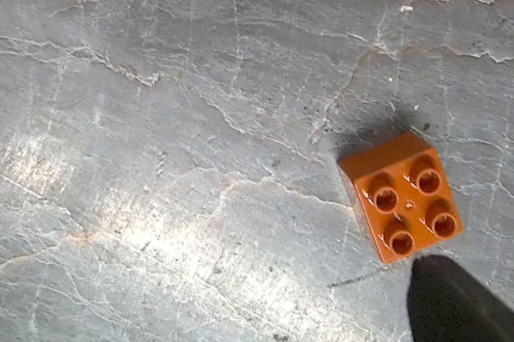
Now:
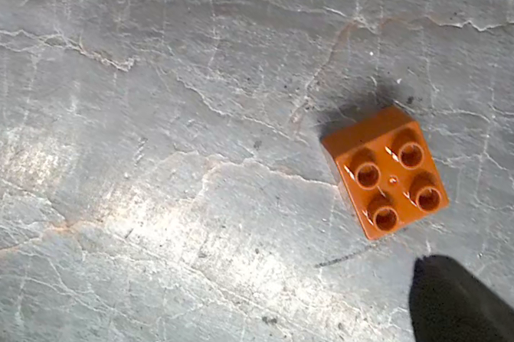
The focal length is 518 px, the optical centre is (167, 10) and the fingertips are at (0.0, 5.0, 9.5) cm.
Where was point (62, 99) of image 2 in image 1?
[85, 111]
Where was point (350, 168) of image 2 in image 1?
[368, 191]
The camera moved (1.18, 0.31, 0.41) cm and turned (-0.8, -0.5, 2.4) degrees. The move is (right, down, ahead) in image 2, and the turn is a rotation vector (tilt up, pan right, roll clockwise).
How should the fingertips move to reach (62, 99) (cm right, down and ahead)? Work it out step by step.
Match in image 1: (85, 111)
Lens distortion: small
Without the rotation = (85, 111) rotated by (0.8, 0.5, -2.4) degrees = (94, 107)
Shift in x = 94 − 62 = 32 px
Pixels from centre = 94 − 167 = -73 px
Depth = (focal length × move right − pixels from centre × move ahead) ÷ shift = (518 × 1.18 − (-73) × 0.41) ÷ 32 = (611.24 − (-29.93)) ÷ 32 = 641.17 ÷ 32 = 20.0 cm
Right of the camera ≈ -4.1 cm
Down from the camera ≈ 3.2 cm
Offset = (right, down, depth) − fingertips = (-4.1, 3.2, 20.0) − (0.0, 5.0, 9.5) = (-4.1, -1.8, 10.5) cm
Is that point where the fingertips would close? no
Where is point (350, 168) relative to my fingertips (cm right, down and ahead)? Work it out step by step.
Match in image 1: (368, 191)
Lens distortion: small
Without the rotation = (368, 191) rotated by (0.8, 0.5, -2.4) degrees = (380, 175)
Shift in x = 380 − 350 = 30 px
Pixels from centre = 380 − 167 = 213 px
Depth = (focal length × move right − pixels from centre × move ahead) ÷ shift = (518 × 1.18 − 213 × 0.41) ÷ 30 = (611.24 − 87.33) ÷ 30 = 523.91 ÷ 30 = 17.5 cm
Right of the camera ≈ 6.2 cm
Down from the camera ≈ 5.0 cm
Offset = (right, down, depth) − fingertips = (6.2, 5.0, 17.5) − (0.0, 5.0, 9.5) = (6.2, 0.0, 8.0) cm
Is that point where the fingertips would close? no
